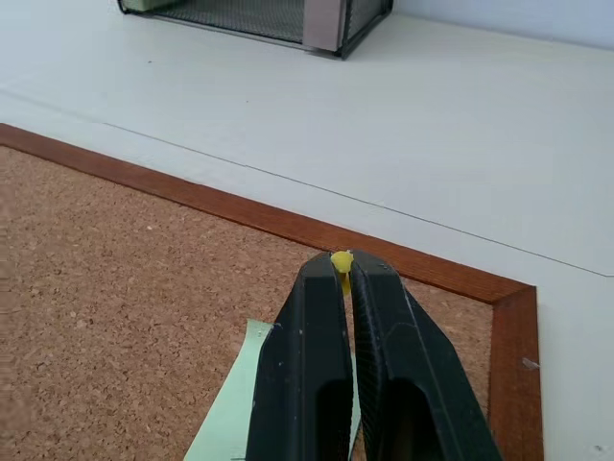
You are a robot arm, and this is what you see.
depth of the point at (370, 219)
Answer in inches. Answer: 8.8
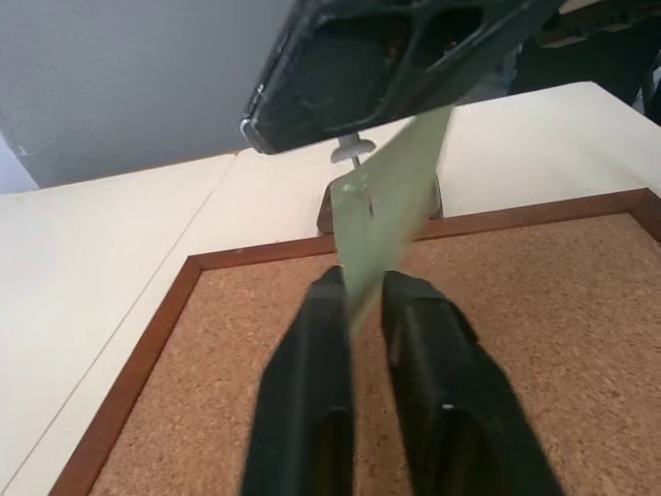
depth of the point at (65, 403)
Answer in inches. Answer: 8.7
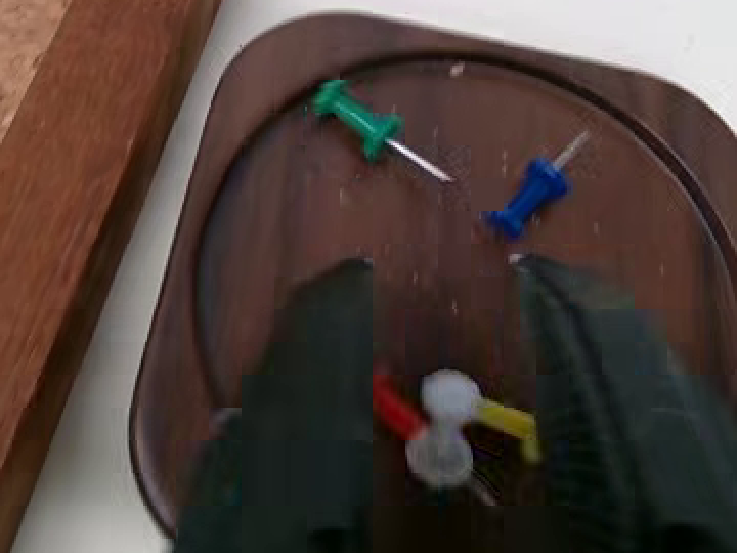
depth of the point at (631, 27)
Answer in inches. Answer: 6.1
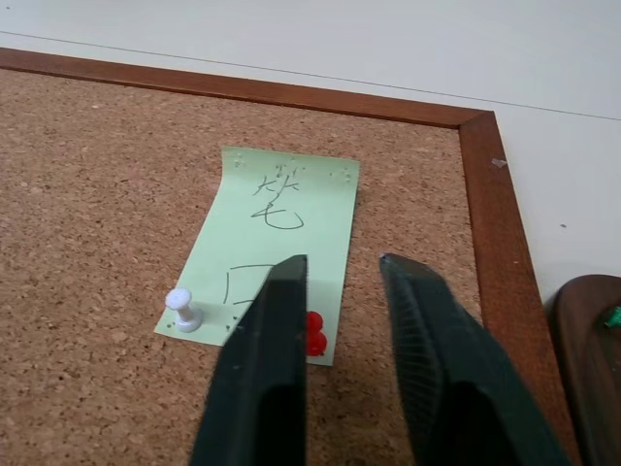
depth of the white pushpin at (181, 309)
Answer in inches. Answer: 3.9
